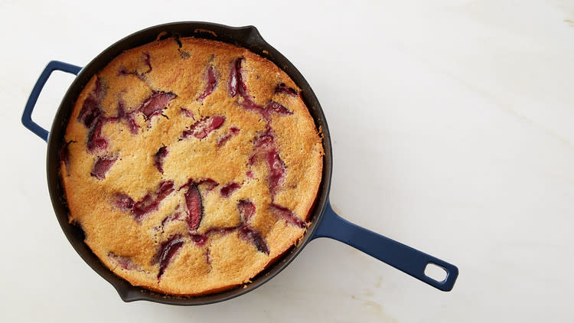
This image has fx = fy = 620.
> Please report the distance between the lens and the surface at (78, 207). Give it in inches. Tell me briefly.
The surface at (78, 207) is at a depth of 24.9 in.
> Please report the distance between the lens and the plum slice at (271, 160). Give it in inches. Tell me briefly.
The plum slice at (271, 160) is at a depth of 25.7 in.
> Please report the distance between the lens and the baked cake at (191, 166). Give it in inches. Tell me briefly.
The baked cake at (191, 166) is at a depth of 25.2 in.
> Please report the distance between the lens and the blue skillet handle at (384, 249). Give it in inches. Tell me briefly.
The blue skillet handle at (384, 249) is at a depth of 24.6 in.
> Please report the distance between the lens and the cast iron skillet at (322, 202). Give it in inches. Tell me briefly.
The cast iron skillet at (322, 202) is at a depth of 25.0 in.
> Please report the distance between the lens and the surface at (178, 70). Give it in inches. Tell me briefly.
The surface at (178, 70) is at a depth of 25.7 in.
